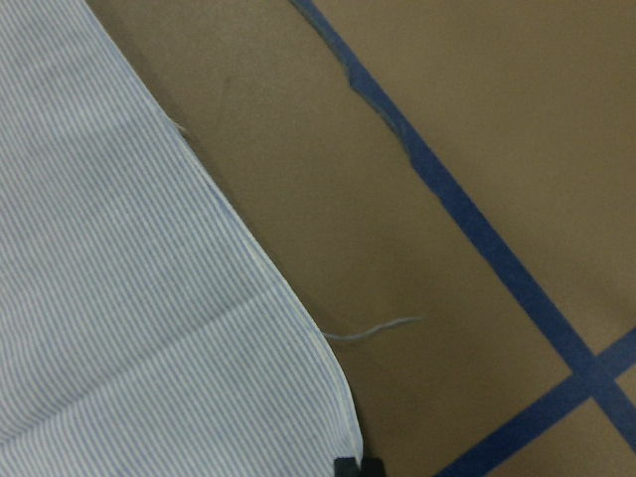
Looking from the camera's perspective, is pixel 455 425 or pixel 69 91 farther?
pixel 69 91

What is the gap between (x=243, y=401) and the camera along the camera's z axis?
0.171m

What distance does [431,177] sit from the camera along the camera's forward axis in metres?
0.180

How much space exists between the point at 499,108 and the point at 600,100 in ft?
0.127

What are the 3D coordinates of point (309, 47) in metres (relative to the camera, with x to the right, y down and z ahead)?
(-0.004, -0.079, 0.191)

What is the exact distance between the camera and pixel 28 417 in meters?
0.176

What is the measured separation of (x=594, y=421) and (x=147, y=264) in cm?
17.6

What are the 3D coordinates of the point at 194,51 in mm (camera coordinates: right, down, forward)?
(-53, -79, 195)

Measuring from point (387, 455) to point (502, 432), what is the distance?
0.138ft

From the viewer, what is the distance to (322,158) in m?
0.184

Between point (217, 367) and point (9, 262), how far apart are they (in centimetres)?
9.7

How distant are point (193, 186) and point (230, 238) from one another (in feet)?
0.087

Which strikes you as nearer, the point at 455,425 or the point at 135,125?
the point at 455,425

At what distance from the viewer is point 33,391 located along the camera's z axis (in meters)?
0.176

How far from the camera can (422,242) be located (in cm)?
17.6

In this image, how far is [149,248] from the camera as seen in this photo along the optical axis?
0.183 meters

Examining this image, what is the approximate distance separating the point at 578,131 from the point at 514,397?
0.104 metres

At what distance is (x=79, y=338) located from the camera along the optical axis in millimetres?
179

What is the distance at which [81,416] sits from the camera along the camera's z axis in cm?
17.4

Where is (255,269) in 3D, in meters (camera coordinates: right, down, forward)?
(-0.025, 0.013, 0.178)

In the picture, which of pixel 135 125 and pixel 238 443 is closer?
pixel 238 443
